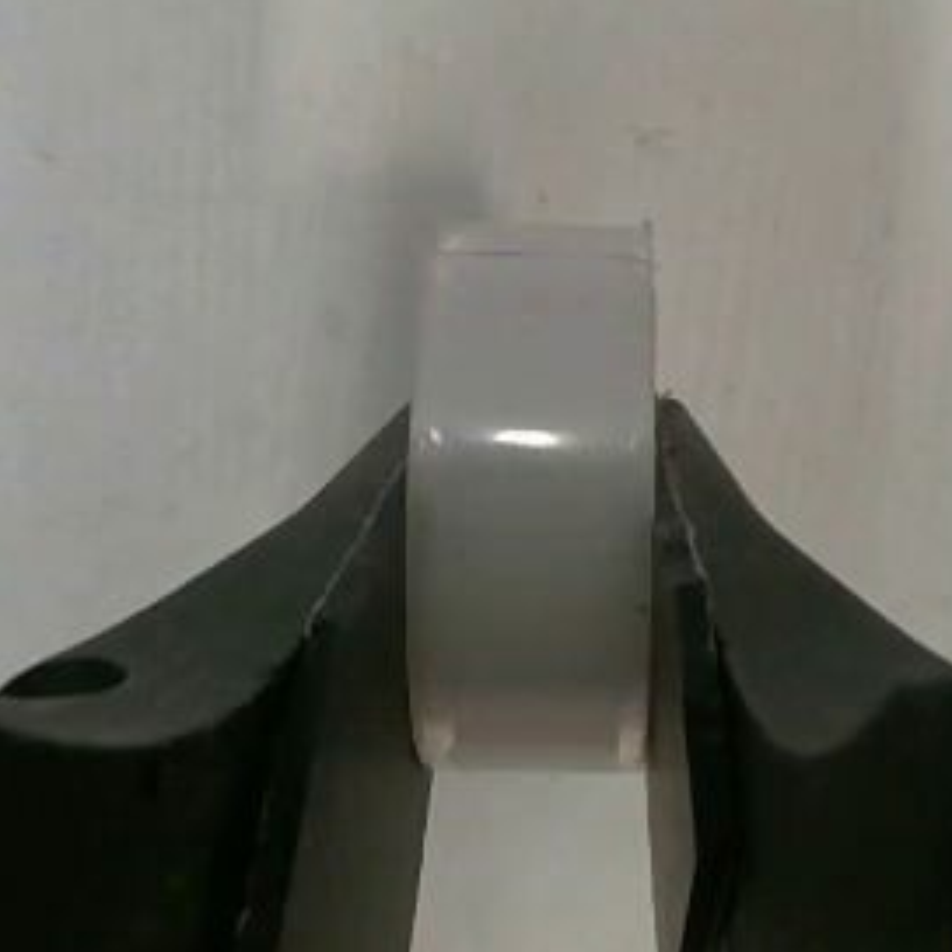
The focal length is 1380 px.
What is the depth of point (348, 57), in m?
0.186
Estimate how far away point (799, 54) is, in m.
0.205
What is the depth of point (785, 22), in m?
0.204
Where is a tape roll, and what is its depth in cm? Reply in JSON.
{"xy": [530, 540], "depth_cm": 11.5}
